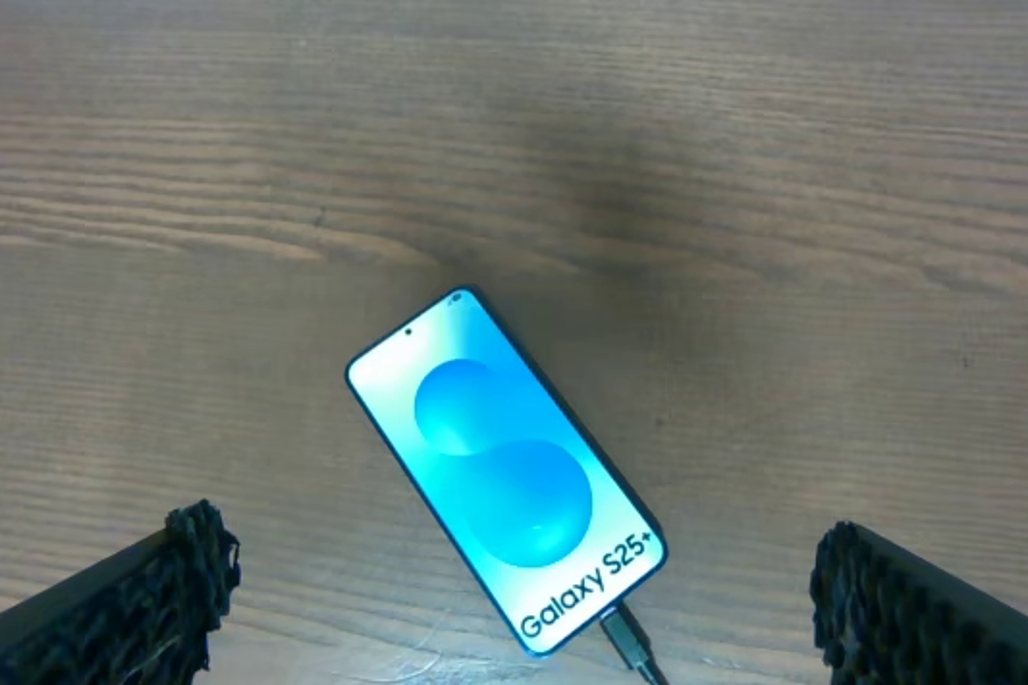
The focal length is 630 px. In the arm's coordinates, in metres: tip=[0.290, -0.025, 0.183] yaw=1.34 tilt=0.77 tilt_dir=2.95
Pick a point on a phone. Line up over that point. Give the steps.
Phone: pixel (541, 512)
Going straight down, the gripper lands at: (532, 550)
Error right in the image: about 0.004 m
Error up in the image: about 0.015 m
Image right, in the arm's axes = (cos(yaw), sin(yaw)) = (cos(1.34), sin(1.34)) = (0.229, 0.973)
Image up, in the arm's axes = (-sin(yaw), cos(yaw)) = (-0.973, 0.229)
Move = error right * image right + error up * image up = 0.004 * (0.229, 0.973) + 0.015 * (-0.973, 0.229) = (-0.014, 0.007) m
Goal = tip + move = (0.290, -0.025) + (-0.014, 0.007) = (0.276, -0.018) m
Distance to move = sqrt((-0.014)^2 + 0.007^2) = 0.016 m
Lined up to begin with (within 0.02 m)? 0.016 < 0.02, so yes
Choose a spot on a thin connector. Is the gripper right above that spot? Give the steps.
Thin connector: pixel (622, 628)
Going straight down, the gripper lands at: (532, 550)
Error right in the image: about 0.037 m
Error up in the image: about -0.031 m
Image right, in the arm's axes = (cos(yaw), sin(yaw)) = (cos(1.34), sin(1.34)) = (0.229, 0.973)
Image up, in the arm's axes = (-sin(yaw), cos(yaw)) = (-0.973, 0.229)
Move = error right * image right + error up * image up = 0.037 * (0.229, 0.973) + (-0.031) * (-0.973, 0.229) = (0.039, 0.029) m
Goal = tip + move = (0.290, -0.025) + (0.039, 0.029) = (0.329, 0.004) m
Distance to move = sqrt(0.039^2 + 0.029^2) = 0.049 m
Lined up (within 0.02 m)? 0.049 >= 0.02, so no
